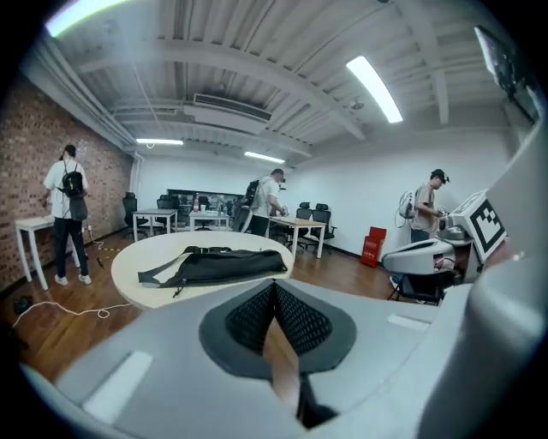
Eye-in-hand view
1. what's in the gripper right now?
Nothing, the gripper isn't holding any object.
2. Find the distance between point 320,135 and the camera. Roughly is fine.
~3.0 m
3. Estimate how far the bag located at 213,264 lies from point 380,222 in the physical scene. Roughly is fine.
~3.0 m
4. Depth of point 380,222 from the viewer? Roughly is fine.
~2.2 m
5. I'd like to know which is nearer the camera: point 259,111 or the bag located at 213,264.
the bag located at 213,264
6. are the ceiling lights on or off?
The ceiling lights are on.
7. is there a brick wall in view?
Yes, there's a brick wall on the left side.
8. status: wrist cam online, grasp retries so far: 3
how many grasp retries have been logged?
3 grasp retries have been logged so far.
